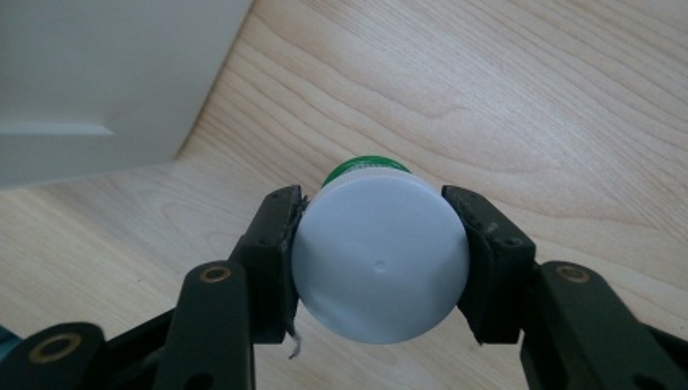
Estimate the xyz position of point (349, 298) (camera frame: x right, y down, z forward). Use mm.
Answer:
(1, 24, 82)

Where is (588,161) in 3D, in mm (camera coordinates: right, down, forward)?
(117, -16, 168)

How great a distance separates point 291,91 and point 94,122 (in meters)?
0.087

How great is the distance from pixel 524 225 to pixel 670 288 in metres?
0.078

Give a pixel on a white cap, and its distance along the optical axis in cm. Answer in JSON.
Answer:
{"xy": [380, 259], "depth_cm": 8.1}

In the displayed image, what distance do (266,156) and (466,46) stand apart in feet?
0.365

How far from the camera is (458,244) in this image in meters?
0.081

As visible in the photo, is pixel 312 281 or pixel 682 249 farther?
pixel 682 249

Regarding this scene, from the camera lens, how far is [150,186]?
19.2 centimetres

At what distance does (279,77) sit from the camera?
0.577 feet

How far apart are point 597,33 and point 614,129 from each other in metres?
0.044

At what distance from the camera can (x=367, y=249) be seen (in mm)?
81

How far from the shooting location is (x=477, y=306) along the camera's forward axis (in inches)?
3.05

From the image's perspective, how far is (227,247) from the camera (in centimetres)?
19.3

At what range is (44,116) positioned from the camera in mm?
96

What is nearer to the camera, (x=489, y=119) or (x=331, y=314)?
(x=331, y=314)

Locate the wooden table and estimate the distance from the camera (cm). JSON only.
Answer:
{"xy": [520, 90], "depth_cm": 16.6}

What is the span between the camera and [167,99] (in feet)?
0.483

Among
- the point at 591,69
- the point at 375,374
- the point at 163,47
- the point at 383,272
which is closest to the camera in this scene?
the point at 383,272
